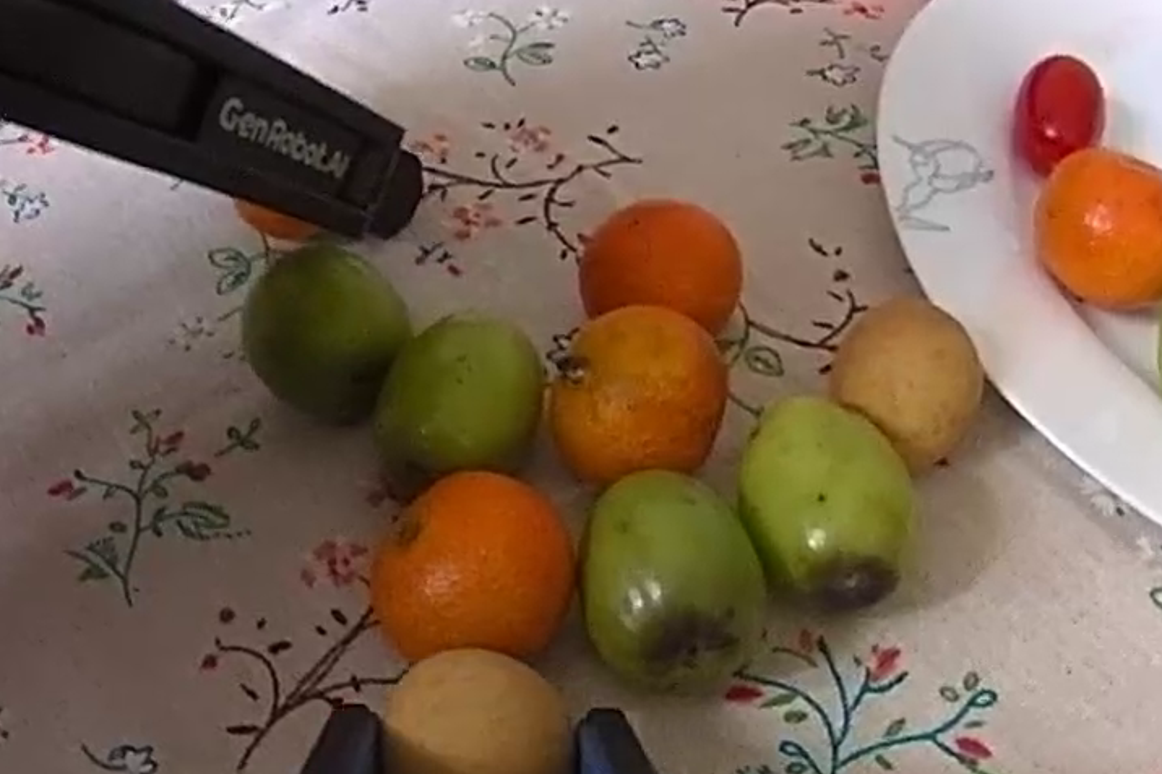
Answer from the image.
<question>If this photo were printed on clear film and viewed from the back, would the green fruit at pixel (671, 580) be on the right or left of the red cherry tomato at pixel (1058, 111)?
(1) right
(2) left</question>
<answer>1</answer>
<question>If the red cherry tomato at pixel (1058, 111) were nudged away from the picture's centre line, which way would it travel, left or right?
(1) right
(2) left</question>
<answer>1</answer>
